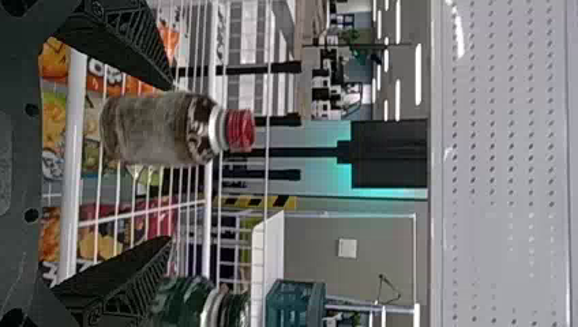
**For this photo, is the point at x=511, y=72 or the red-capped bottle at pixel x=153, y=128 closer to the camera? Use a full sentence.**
Between the point at x=511, y=72 and the red-capped bottle at pixel x=153, y=128, the one more in the foreground is the red-capped bottle at pixel x=153, y=128.

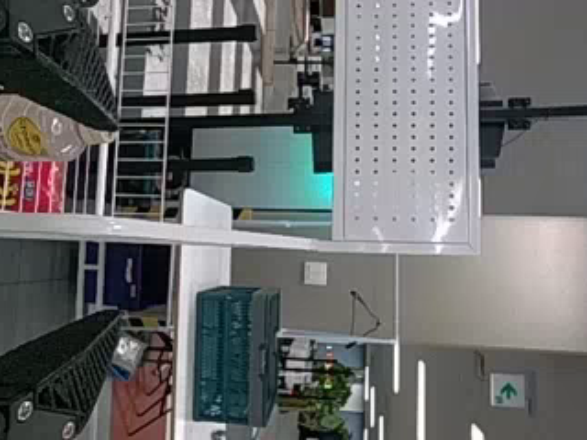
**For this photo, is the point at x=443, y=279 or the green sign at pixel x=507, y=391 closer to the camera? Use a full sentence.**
Between the point at x=443, y=279 and the green sign at pixel x=507, y=391, the one more in the foreground is the point at x=443, y=279.

